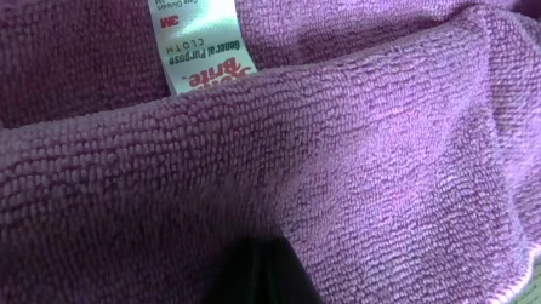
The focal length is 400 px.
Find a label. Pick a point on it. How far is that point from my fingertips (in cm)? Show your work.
Where the fingertips would meet: pixel (255, 256), depth ≈ 9.5 cm
Label: pixel (203, 53), depth ≈ 9.4 cm
Ahead = object depth - fingertip depth = 9.4 - 9.5 = -0.1 cm
Right of the fingertips ≈ -1.2 cm
Down from the fingertips ≈ -4.9 cm
Straight-line distance = √(ahead² + right² + down²) = √((-0.1)² + (-1.2)² + (-4.9)²) = 5.0 cm
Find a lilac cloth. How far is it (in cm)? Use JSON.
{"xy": [423, 144], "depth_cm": 10.8}
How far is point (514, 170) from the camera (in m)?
0.126
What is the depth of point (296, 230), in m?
0.093
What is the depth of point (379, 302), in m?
0.100
